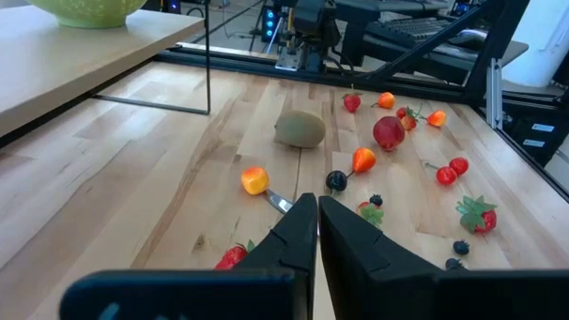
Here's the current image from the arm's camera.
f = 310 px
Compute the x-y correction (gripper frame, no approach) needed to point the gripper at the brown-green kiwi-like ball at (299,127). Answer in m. 0.001 m to the right / 0.054 m down
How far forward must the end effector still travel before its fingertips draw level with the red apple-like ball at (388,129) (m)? 0.341 m
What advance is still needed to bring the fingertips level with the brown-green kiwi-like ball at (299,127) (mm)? 314 mm
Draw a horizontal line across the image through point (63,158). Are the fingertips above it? no
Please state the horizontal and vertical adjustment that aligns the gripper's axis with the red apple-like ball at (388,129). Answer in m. 0.134 m to the right / 0.063 m down
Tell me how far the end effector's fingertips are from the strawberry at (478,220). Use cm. 29.5 cm
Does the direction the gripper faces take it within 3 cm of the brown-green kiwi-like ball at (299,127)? no
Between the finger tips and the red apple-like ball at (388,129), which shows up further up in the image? the red apple-like ball at (388,129)
